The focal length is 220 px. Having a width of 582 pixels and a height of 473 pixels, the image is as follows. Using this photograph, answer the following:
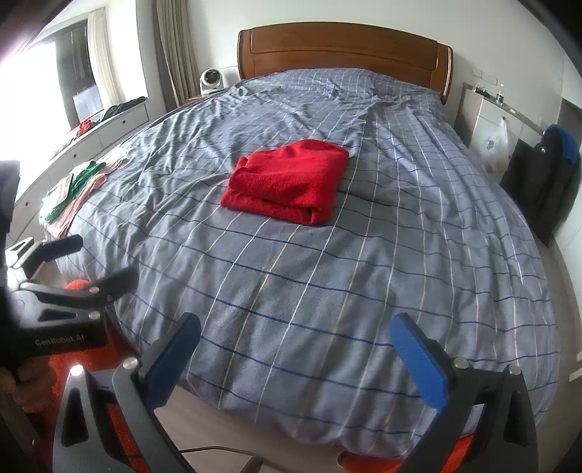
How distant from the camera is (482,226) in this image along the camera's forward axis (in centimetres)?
32.0

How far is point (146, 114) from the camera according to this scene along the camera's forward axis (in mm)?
1589

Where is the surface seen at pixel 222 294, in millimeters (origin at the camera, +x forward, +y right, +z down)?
(257, -87, 54)

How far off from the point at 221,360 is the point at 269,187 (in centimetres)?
24.5

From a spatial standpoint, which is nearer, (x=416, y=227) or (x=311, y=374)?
(x=311, y=374)

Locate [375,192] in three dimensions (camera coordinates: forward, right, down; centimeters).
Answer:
(38.2, 14.8, -10.6)

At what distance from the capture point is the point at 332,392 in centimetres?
19.4

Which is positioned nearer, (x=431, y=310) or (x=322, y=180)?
(x=431, y=310)

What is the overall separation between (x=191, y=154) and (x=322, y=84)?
3.515 ft

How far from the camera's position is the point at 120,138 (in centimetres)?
142.1

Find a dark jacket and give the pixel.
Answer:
(546,174)

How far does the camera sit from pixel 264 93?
3.432ft

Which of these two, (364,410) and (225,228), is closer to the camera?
(364,410)

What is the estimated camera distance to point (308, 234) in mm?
309

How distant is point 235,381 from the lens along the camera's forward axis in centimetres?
21.3

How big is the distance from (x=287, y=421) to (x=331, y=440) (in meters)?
0.06

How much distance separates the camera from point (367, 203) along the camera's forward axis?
365 millimetres

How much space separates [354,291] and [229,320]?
0.482 ft
